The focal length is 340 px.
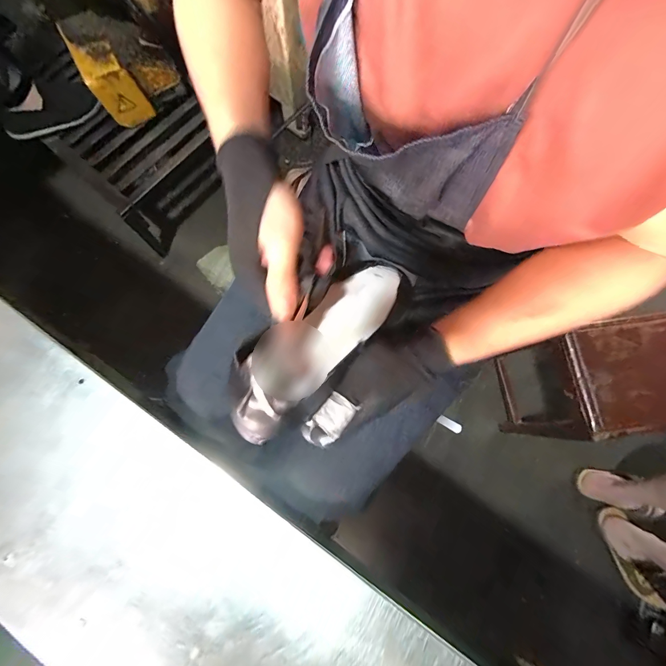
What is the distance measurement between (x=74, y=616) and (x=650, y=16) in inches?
23.27

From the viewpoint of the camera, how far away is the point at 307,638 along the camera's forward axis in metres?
0.321

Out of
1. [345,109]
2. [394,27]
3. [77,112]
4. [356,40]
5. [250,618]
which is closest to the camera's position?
[394,27]

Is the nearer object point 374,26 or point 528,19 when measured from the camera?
point 528,19

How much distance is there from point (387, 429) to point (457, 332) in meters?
0.144

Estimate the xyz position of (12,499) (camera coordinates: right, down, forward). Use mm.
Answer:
(-318, 166, 339)

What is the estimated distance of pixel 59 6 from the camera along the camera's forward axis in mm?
1023

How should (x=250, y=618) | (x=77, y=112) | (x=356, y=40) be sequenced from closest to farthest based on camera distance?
(x=356, y=40), (x=250, y=618), (x=77, y=112)

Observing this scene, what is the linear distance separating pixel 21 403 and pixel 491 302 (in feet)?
1.616

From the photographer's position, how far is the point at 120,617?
0.322 meters

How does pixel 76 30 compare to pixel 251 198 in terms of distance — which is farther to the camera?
pixel 76 30

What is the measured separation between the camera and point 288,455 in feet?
1.236

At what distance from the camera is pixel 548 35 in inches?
7.07

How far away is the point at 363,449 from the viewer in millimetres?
380

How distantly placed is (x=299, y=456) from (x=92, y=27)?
118.4 centimetres

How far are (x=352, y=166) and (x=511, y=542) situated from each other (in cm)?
121.9

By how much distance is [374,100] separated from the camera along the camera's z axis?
10.56 inches

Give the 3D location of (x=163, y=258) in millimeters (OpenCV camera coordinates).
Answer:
(-586, -259, 1178)

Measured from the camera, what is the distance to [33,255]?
0.958m

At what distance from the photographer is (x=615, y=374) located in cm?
70.0

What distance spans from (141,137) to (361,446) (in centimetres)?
107.9

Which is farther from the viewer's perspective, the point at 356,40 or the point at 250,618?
the point at 250,618

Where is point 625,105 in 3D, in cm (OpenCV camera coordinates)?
(16.0, -12.5, 18.7)
